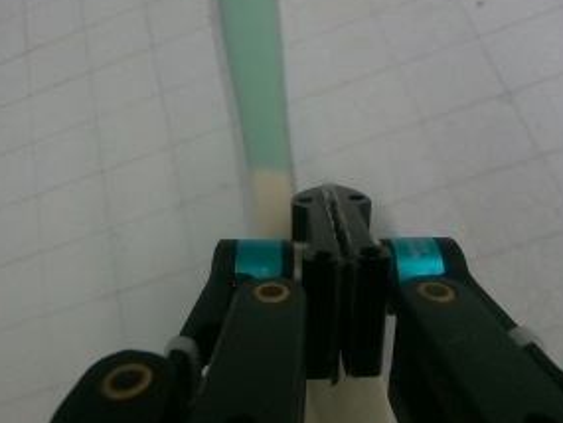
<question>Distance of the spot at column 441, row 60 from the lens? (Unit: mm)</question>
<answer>It's 121 millimeters away.</answer>
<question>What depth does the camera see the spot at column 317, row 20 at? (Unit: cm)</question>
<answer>Approximately 13.4 centimeters.</answer>
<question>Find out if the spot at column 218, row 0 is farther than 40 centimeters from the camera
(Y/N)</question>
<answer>N.</answer>
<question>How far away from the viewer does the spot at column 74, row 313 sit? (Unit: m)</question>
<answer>I'd say 0.123 meters.</answer>
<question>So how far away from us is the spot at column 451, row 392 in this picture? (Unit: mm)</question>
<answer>About 53 millimeters.</answer>
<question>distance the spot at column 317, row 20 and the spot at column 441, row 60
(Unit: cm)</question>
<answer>Straight line: 4.0 centimeters.</answer>
